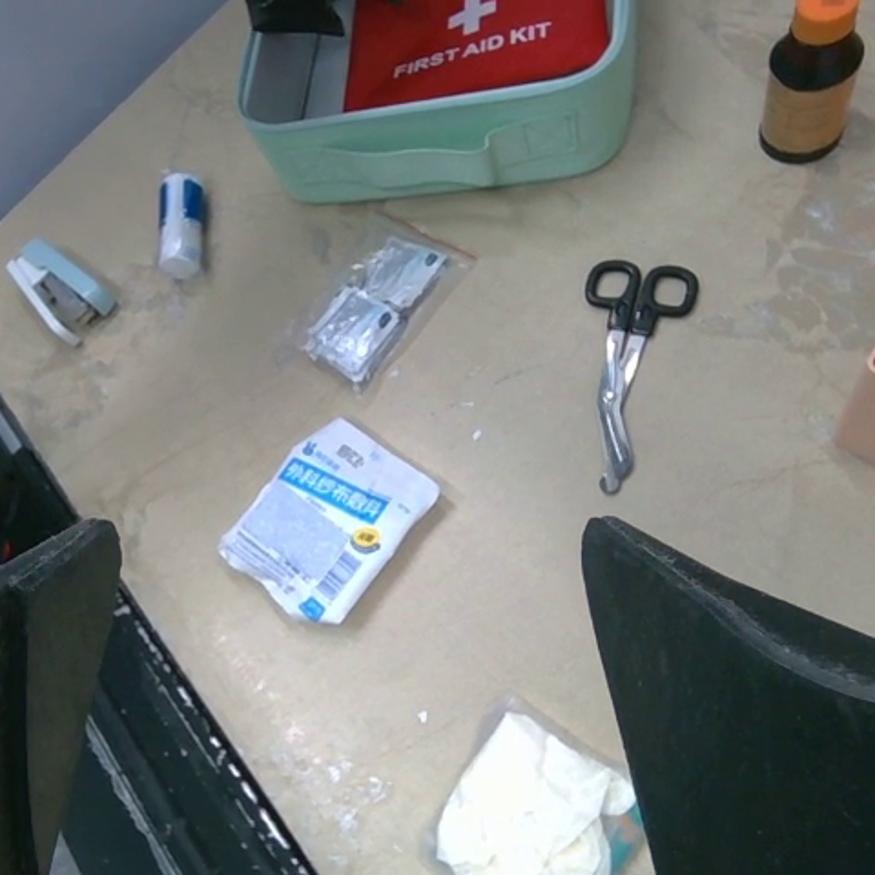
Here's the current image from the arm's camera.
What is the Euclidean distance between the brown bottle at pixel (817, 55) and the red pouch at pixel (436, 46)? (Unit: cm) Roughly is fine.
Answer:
approx. 26 cm
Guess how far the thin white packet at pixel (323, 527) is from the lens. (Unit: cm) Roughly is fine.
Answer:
approx. 47 cm
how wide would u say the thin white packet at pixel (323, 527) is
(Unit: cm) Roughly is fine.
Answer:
approx. 11 cm
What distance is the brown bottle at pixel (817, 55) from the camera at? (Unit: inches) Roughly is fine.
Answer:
approx. 16 in
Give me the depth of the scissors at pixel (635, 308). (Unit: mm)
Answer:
approx. 470 mm
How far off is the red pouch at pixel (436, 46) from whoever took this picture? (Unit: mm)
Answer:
approx. 570 mm
